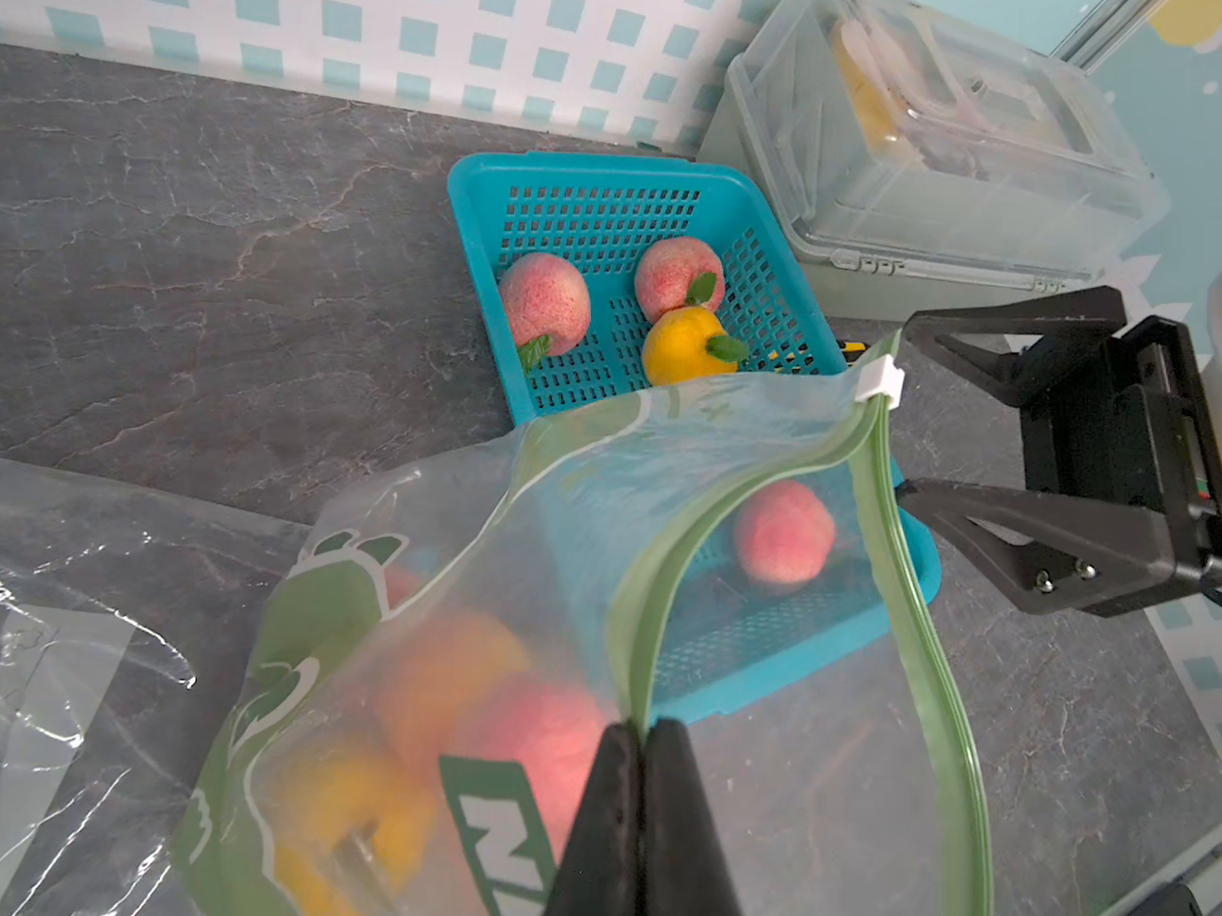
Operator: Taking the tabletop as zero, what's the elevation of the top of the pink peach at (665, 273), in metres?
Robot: 0.069 meters
